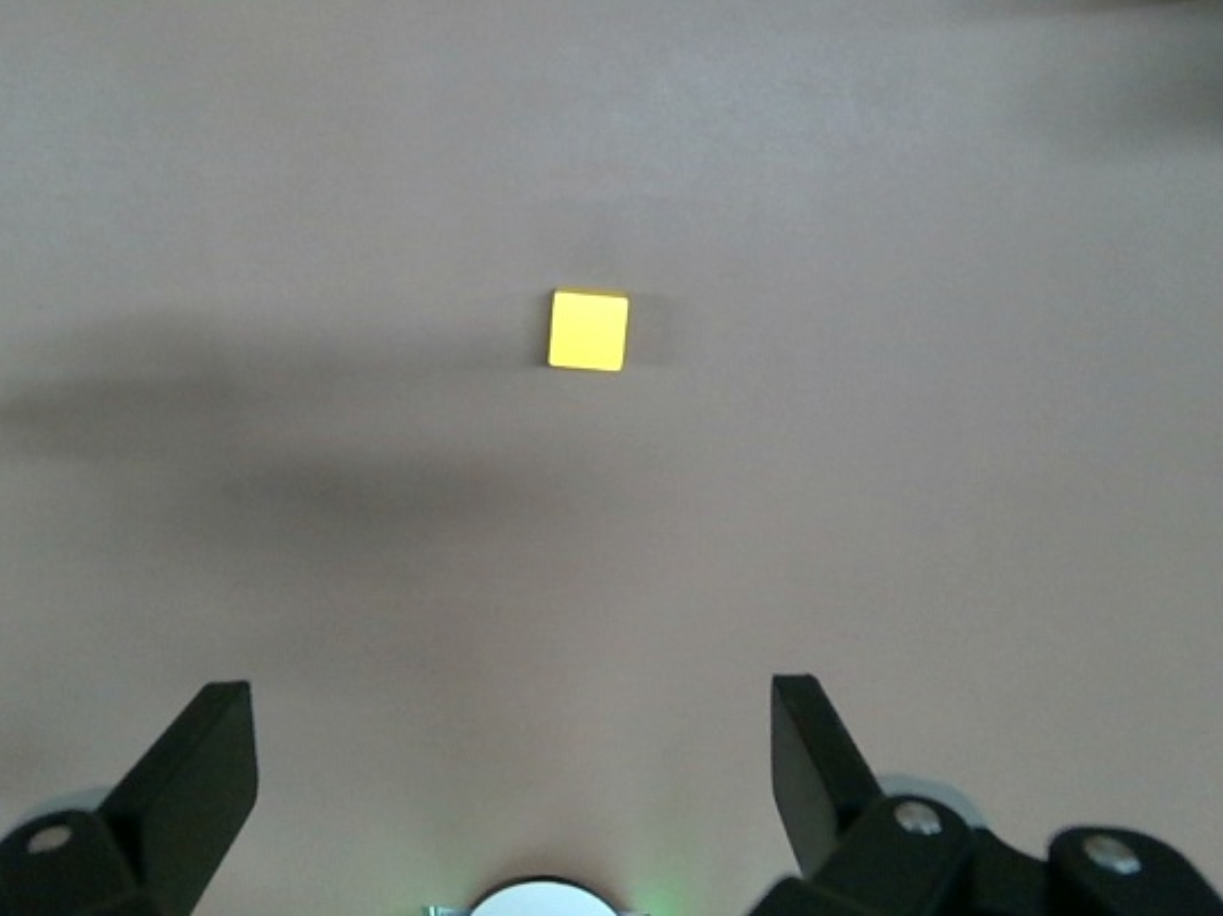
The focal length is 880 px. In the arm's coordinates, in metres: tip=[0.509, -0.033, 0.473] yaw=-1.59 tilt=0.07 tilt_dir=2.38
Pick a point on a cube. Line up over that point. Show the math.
Cube: pixel (592, 330)
Going straight down, the gripper lands at: (579, 356)
Gap right in the image: about 0.008 m
Gap up in the image: about 0.017 m
Image right, in the arm's axes = (cos(yaw), sin(yaw)) = (cos(-1.59), sin(-1.59)) = (-0.019, -1.000)
Image up, in the arm's axes = (-sin(yaw), cos(yaw)) = (1.000, -0.019)
Move = gap right * image right + gap up * image up = 0.008 * (-0.019, -1.000) + 0.017 * (1.000, -0.019) = (0.017, -0.008) m
Target = tip + move = (0.509, -0.033) + (0.017, -0.008) = (0.526, -0.041) m
Distance to move = sqrt(0.017^2 + (-0.008)^2) = 0.019 m
Lined up before moving (within 0.02 m)? 0.019 < 0.02, so yes
